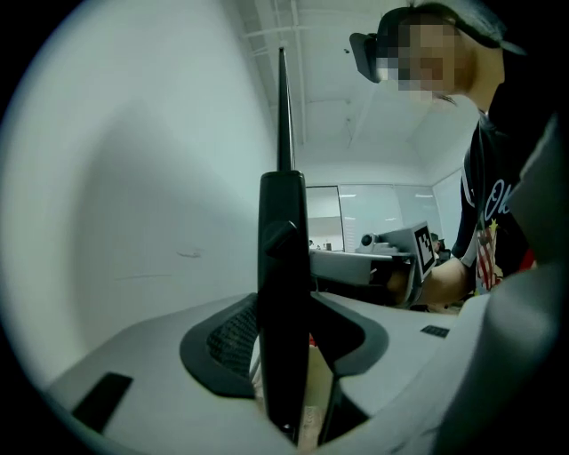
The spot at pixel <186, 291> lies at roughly 380 mm from the camera.
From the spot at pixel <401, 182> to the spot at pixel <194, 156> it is 3553 mm.
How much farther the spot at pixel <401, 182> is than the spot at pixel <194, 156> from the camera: 1865 mm.
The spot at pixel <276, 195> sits 97 mm from the camera.
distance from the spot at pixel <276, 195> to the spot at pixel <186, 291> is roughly 502 mm
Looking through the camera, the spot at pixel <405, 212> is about 2228 mm away.
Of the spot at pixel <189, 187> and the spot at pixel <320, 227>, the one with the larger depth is the spot at pixel <320, 227>.
